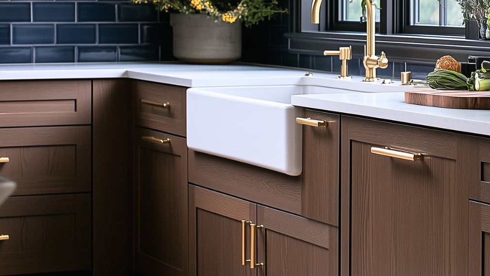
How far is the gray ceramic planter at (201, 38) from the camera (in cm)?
514.5
